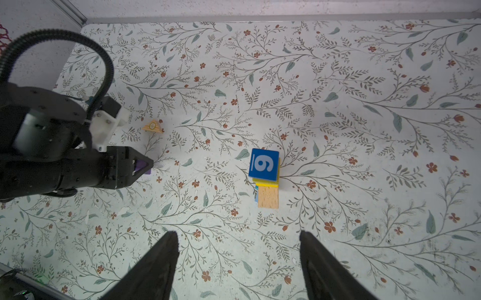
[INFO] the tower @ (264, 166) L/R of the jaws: Right.
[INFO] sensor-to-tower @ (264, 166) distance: 17.8cm.
